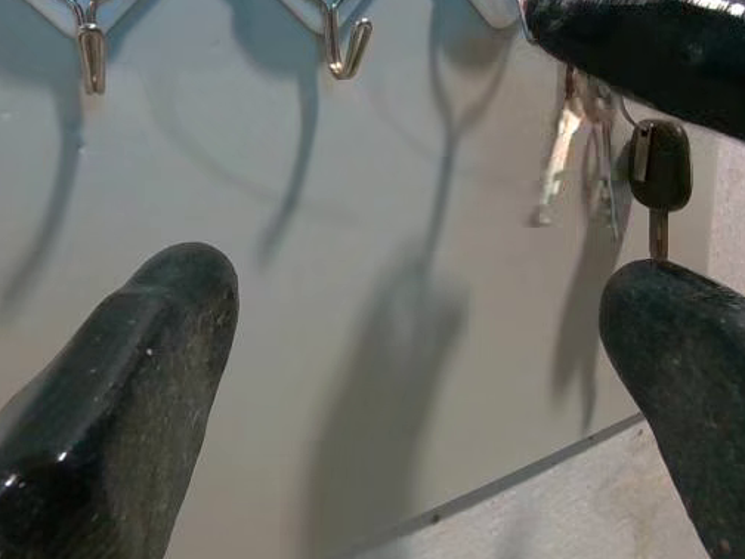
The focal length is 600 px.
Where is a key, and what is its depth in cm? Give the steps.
Location: (661, 160)
Endpoints: (631, 190), (691, 190)
Span in pixels = 691 - 631 = 60 px
Real span: about 2.1 cm
Distance from the camera = focal length * real span / span in pixels = 600 * 2.1 / 60 = 21.0 cm
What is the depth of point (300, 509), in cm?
19.6
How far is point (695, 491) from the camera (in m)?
0.078
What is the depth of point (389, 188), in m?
0.188
